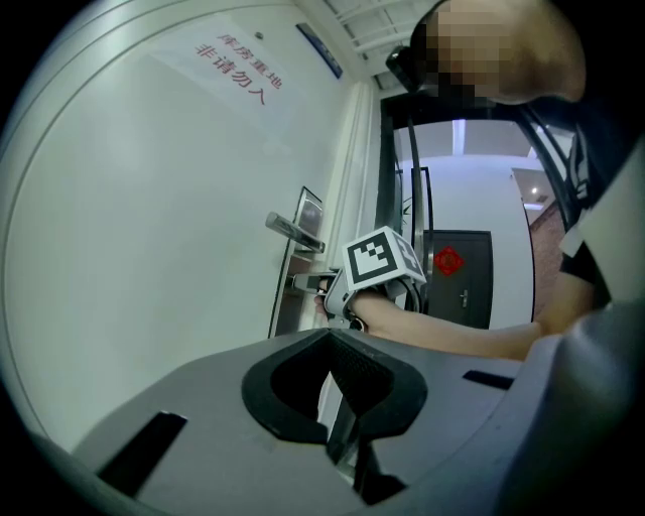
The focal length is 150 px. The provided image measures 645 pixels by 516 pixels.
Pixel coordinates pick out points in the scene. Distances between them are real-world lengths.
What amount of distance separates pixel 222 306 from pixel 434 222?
12.445 feet

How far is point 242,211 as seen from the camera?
0.214 m

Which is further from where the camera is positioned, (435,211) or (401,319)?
(435,211)

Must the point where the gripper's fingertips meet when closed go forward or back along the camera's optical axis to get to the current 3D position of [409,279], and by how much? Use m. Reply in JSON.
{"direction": "forward", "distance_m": 0.054}

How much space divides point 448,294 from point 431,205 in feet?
7.339

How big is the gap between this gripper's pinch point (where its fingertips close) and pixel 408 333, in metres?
0.110

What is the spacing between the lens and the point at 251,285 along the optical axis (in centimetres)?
23.3

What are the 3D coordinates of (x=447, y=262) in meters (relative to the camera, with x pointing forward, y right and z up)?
(2.579, 2.475, -0.130)

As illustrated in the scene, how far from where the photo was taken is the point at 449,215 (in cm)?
272.9

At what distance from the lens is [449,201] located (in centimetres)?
277.4

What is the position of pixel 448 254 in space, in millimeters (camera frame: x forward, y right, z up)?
(2605, 2526, 33)

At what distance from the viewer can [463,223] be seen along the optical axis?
2.552 m

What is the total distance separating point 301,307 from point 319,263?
106 millimetres

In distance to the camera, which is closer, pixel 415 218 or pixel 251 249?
pixel 251 249

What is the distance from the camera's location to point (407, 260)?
0.162m

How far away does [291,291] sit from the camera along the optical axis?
29.2cm

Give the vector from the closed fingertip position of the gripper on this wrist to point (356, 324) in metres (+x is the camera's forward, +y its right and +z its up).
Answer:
(0.077, 0.033, -0.035)

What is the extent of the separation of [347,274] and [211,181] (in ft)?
0.735

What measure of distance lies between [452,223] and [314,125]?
3635 millimetres

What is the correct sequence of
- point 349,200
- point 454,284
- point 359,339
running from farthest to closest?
point 454,284
point 349,200
point 359,339

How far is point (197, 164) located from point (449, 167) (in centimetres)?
479.4

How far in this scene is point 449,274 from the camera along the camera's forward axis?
2506 millimetres

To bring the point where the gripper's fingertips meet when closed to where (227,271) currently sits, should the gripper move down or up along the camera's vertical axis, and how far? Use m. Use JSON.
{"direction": "up", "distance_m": 0.031}

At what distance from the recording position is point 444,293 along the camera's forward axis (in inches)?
97.45

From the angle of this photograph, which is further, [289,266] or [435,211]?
[435,211]

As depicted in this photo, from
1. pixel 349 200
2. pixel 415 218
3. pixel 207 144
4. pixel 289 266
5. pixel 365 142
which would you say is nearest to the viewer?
pixel 207 144

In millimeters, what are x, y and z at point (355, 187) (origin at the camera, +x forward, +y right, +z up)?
(421, 89, 201)
